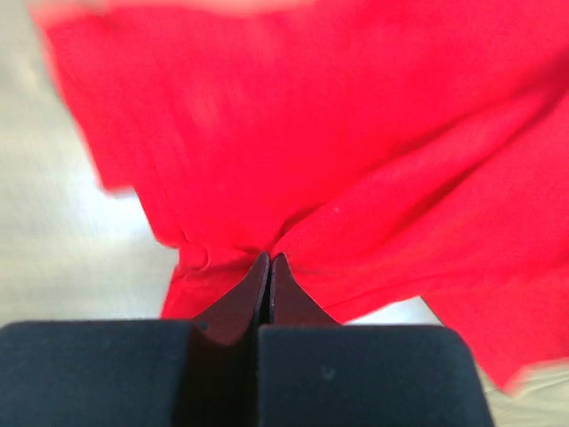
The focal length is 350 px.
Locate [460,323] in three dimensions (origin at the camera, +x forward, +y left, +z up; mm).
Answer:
(220, -111, -67)

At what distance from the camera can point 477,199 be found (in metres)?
0.19

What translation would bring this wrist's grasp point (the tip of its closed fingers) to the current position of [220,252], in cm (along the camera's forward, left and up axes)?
(4.5, 3.0, 0.0)

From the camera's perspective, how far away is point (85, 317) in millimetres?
197

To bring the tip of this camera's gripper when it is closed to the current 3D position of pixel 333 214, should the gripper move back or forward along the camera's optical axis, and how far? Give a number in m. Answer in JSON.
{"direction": "forward", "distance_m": 0.041}

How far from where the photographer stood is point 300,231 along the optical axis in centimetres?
19.0

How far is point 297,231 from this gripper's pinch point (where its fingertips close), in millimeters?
45

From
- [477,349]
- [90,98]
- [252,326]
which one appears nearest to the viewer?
[252,326]

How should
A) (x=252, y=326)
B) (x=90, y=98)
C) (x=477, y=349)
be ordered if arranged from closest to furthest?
(x=252, y=326) → (x=90, y=98) → (x=477, y=349)

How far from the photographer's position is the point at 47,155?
0.631 feet

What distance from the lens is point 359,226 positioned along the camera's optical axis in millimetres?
194

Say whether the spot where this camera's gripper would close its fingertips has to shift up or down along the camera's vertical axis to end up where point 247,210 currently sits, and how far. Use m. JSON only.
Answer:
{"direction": "up", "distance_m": 0.023}

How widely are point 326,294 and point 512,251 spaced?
0.369ft

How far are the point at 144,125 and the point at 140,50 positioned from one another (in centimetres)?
4.0

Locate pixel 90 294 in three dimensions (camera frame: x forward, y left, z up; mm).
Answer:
(197, 112, -44)

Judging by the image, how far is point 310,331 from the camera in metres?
0.03

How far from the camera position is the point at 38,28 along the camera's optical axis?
19.0 cm

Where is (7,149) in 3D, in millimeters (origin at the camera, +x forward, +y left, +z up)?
(189, 154, 38)

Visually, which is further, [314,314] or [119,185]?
[119,185]

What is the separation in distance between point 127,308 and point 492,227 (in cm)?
21.5

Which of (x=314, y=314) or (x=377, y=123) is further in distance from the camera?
(x=377, y=123)

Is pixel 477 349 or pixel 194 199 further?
pixel 477 349

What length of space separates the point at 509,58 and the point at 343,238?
137 mm

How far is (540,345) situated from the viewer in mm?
222

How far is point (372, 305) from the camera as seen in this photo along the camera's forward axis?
0.668 ft

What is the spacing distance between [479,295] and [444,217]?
64mm

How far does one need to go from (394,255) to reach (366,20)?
131 mm
